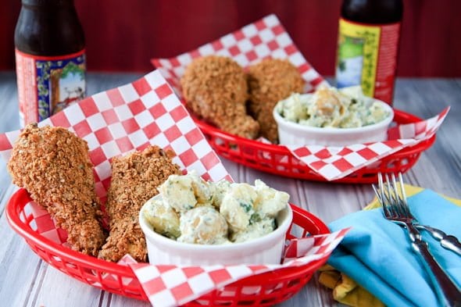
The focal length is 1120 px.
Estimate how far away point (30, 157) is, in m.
0.82
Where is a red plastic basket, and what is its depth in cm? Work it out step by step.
Location: (128, 280)
Endpoints: (13, 229), (309, 278)
Apparent size = sqrt((309 - 13)^2 + (278 - 229)^2) = 300 px
Physical size ≈ 20.0 cm
Distance from the camera = focal length * physical size / apparent size = 1120 * 20.0 / 300 = 74.7 cm
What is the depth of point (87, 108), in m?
0.92
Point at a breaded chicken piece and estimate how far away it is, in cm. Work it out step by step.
Location: (61, 183)
Endpoints: (28, 125), (98, 250)
Apparent size = sqrt((98 - 28)^2 + (250 - 125)^2) = 143 px
Physical size ≈ 10.5 cm
Distance from the camera = focal length * physical size / apparent size = 1120 * 10.5 / 143 = 82.2 cm
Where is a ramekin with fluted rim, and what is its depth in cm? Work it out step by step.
Location: (217, 252)
Endpoints: (148, 249), (283, 244)
Apparent size = sqrt((283 - 148)^2 + (249 - 244)^2) = 135 px
Physical size ≈ 8.8 cm
Distance from the camera = focal length * physical size / apparent size = 1120 * 8.8 / 135 = 73.0 cm
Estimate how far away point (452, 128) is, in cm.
115.7
